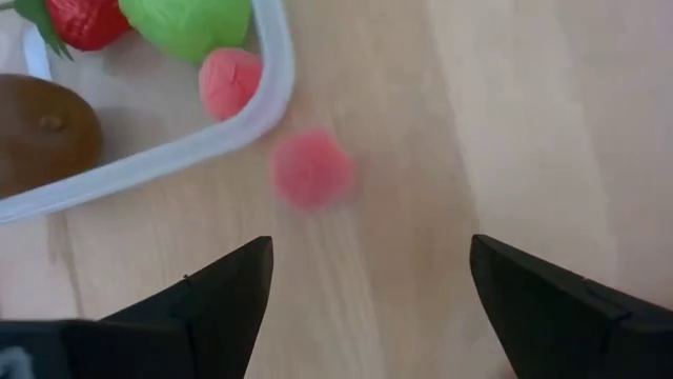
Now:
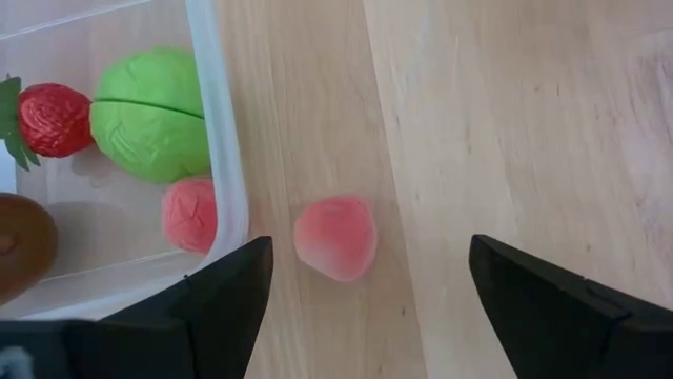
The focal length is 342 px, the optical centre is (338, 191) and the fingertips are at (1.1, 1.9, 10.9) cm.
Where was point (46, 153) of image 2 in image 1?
[78, 42]
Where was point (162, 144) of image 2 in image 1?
[194, 2]
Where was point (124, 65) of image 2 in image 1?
out of view
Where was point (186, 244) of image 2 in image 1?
[228, 113]
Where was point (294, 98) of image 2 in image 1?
out of view
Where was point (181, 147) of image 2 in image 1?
[214, 5]
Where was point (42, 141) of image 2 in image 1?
[72, 24]
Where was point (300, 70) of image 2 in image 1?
out of view
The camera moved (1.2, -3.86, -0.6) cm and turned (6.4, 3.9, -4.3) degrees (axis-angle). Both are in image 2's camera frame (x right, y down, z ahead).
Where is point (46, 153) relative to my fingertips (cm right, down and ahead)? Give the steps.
Same point in image 1: (78, 42)
Lens distortion: small
Corrected for the turn = (78, 42) rotated by (-6.4, -3.9, 4.3) degrees = (63, 59)
Disparity in y = 59 - 153 = -94 px
Pixels from centre = 59 - 191 = -132 px
Depth = (focal length * move down - pixels from centre * move ahead) / disparity = (342 * (-3.86) - (-132) * (-0.6)) / (-94) = (-1320.12 - 79.2) / (-94) = -1399.32 / (-94) = 14.9 cm
Right of the camera ~ -12.9 cm
Down from the camera ~ -1.7 cm
From the fingertips = (right, down, depth) - fingertips = (-12.9, -1.7, 14.9) - (1.1, 1.9, 10.9) = (-14.0, -3.6, 4.0) cm
Between the fingers? no
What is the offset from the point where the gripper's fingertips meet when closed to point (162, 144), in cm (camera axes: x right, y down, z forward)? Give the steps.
Same point in image 1: (194, 2)
Lens distortion: small
Corrected for the turn = (194, 2) rotated by (-6.4, -3.9, 4.3) degrees = (188, 34)
Disparity in y = 34 - 144 = -110 px
Pixels from centre = 34 - 191 = -157 px
Depth = (focal length * move down - pixels from centre * move ahead) / disparity = (342 * (-3.86) - (-157) * (-0.6)) / (-110) = (-1320.12 - 94.2) / (-110) = -1414.32 / (-110) = 12.9 cm
Right of the camera = (x - centre x) * depth / focal length = (162 - 338) * 12.9 / 342 = -6.6 cm
Down from the camera = (y - centre y) * depth / focal length = (144 - 191) * 12.9 / 342 = -1.8 cm
From the fingertips = (right, down, depth) - fingertips = (-6.6, -1.8, 12.9) - (1.1, 1.9, 10.9) = (-7.7, -3.7, 2.0) cm
Between the fingers? no
